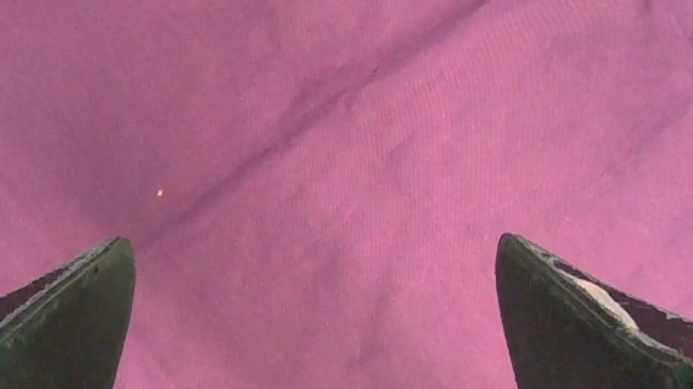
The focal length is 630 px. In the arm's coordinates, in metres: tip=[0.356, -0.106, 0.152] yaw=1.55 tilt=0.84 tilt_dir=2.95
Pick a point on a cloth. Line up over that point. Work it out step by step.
Cloth: pixel (303, 52)
Where the gripper would land: (260, 195)
Offset right in the image ≈ 0.021 m
Offset up in the image ≈ 0.063 m
Image right, in the arm's axes = (cos(yaw), sin(yaw)) = (cos(1.55), sin(1.55)) = (0.021, 1.000)
Image up, in the arm's axes = (-sin(yaw), cos(yaw)) = (-1.000, 0.021)
Move = offset right × image right + offset up × image up = 0.021 × (0.021, 1.000) + 0.063 × (-1.000, 0.021) = (-0.063, 0.022) m
Target = tip + move = (0.356, -0.106) + (-0.063, 0.022) = (0.293, -0.084) m
Distance to move = √((-0.063)² + 0.022²) = 0.067 m
Lined up to begin with (within 0.02 m)? 0.067 ≥ 0.02, so no
